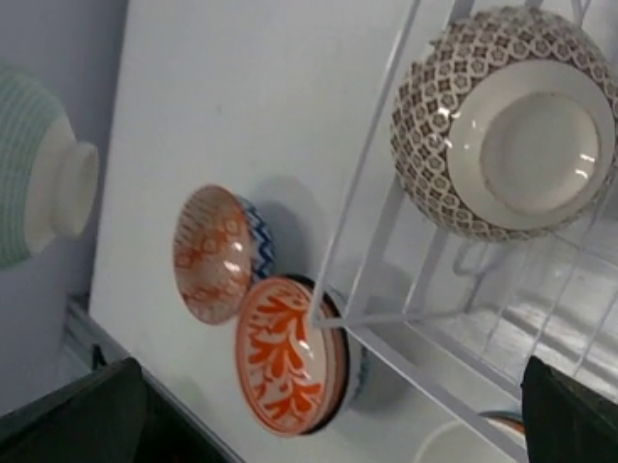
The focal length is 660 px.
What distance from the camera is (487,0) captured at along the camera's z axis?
43.4 centimetres

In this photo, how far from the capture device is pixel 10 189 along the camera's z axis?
1.035 ft

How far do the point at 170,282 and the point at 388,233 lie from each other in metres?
0.42

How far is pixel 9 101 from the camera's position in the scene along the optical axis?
31.7 centimetres

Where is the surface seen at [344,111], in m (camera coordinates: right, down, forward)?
(0.028, -0.093, 0.531)

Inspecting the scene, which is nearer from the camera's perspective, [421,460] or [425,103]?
[425,103]

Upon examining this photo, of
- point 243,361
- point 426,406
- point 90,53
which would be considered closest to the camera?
point 426,406

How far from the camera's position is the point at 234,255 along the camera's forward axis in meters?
0.61

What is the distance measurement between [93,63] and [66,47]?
1.42 inches

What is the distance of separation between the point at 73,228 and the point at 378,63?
0.861ft

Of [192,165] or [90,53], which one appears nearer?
[192,165]

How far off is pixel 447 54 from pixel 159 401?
21.62 inches

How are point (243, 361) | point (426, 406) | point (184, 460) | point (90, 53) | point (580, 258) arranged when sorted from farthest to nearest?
point (90, 53), point (184, 460), point (243, 361), point (426, 406), point (580, 258)

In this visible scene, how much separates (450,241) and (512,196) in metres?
0.17

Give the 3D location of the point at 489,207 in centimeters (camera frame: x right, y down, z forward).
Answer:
(8.0, -1.0, 29.1)

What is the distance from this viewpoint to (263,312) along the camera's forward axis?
51.7 centimetres

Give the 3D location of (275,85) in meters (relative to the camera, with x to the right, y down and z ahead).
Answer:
(-0.029, -0.127, 0.598)

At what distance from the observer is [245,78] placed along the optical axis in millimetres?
632

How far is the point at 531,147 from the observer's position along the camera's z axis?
27.7cm

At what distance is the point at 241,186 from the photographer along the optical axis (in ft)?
2.07

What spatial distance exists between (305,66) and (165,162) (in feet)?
0.78

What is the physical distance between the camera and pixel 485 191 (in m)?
0.28

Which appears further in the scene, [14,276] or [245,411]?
[14,276]
